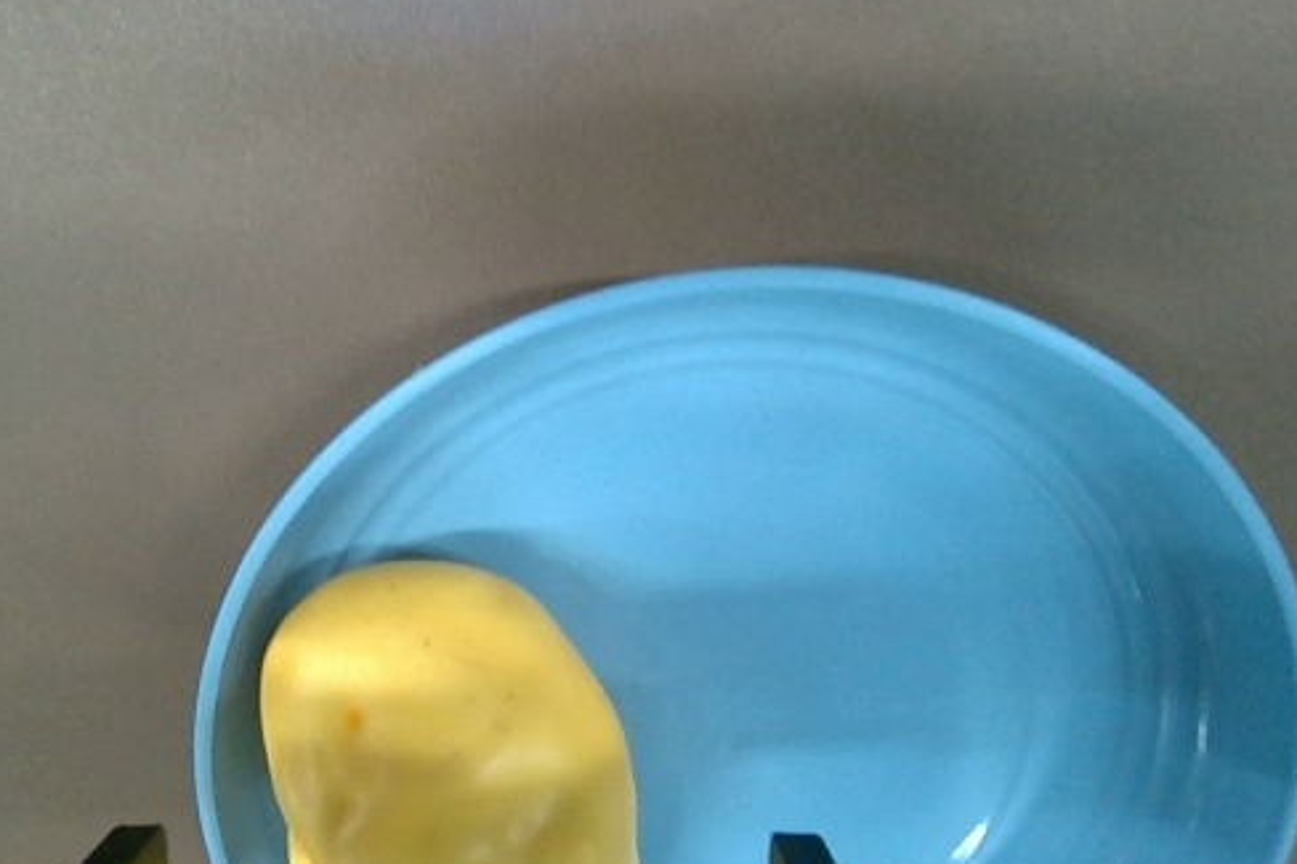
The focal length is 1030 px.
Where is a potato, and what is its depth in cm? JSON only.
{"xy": [442, 735], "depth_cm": 15.3}
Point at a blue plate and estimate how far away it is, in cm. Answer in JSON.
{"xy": [915, 588], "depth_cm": 18.9}
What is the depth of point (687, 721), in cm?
20.0
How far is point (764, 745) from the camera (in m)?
0.201
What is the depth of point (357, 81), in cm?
16.8
